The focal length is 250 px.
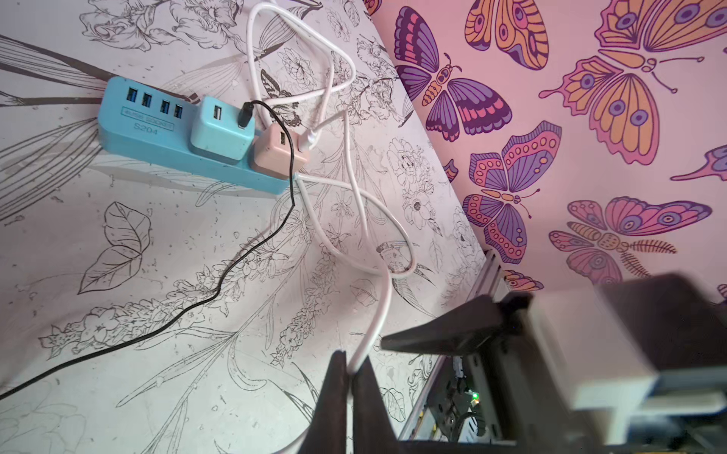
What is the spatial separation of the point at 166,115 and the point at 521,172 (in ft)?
1.98

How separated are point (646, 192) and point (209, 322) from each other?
26.73 inches

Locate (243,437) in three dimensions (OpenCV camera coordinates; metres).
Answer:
(-0.089, 0.166, 0.211)

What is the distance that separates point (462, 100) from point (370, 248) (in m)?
0.40

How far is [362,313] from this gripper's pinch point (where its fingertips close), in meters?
0.24

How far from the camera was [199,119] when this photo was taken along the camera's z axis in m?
0.19

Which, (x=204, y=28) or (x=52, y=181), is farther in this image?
(x=204, y=28)

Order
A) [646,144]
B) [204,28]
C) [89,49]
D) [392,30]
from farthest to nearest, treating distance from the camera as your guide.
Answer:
[392,30], [646,144], [204,28], [89,49]

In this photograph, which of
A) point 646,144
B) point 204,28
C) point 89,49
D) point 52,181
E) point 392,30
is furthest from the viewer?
point 392,30

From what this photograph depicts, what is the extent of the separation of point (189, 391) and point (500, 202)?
24.65 inches

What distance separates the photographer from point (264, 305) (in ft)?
0.82

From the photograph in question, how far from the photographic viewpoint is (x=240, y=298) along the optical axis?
0.24 m

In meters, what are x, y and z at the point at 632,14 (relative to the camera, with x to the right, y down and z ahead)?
(0.418, -0.289, 0.378)

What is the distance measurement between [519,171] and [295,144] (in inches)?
19.82

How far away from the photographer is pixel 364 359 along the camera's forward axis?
8.7cm

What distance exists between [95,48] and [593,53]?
65.8cm

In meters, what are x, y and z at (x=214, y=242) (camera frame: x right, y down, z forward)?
(-0.128, 0.017, 0.238)

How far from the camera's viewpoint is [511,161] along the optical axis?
54.0cm

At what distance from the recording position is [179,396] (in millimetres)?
193

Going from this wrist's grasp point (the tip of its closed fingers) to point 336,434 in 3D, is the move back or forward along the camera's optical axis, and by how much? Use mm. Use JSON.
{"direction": "back", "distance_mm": 35}

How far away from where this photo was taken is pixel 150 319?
0.638 feet

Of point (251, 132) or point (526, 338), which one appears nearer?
point (526, 338)

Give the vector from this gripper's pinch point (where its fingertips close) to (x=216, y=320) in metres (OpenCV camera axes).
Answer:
(-0.117, 0.029, 0.127)

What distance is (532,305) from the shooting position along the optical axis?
0.341 feet

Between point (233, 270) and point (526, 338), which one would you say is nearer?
point (526, 338)

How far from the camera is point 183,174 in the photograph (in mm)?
237

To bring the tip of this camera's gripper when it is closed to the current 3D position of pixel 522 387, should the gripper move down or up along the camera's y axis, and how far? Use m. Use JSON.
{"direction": "down", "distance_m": 0.036}
